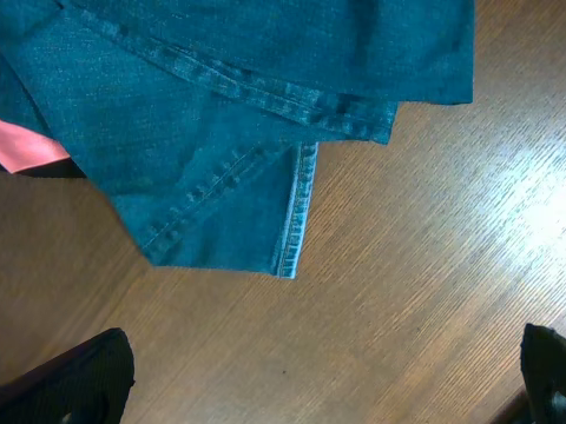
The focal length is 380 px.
pixel 11,130 depth estimate - 24.4 centimetres.
pixel 499,39 z distance from camera - 25.9 centimetres.
pixel 291,185 camera distance - 28.4 centimetres.
